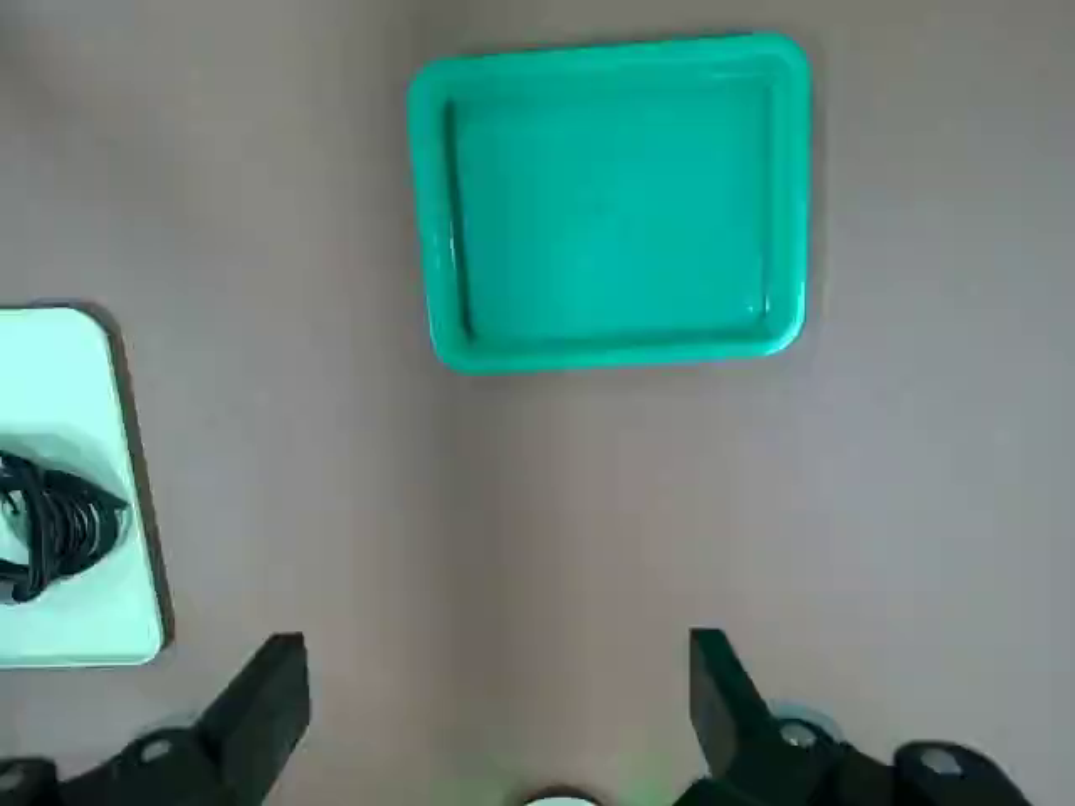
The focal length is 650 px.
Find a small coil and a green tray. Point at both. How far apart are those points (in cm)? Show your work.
Small coil: at (69, 521), depth ≈ 62.7 cm
Green tray: at (613, 193), depth ≈ 58.0 cm
Gap in the image plane ≈ 60.4 cm
Depth gap = 62.7 − 58.0 = 4.7 cm
Distance = √(gap in the image plane² + depth gap²) = √(60.4² + 4.7²) = 60.6 cm
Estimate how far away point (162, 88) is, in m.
0.57
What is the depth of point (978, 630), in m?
0.67
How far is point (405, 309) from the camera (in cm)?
60.9
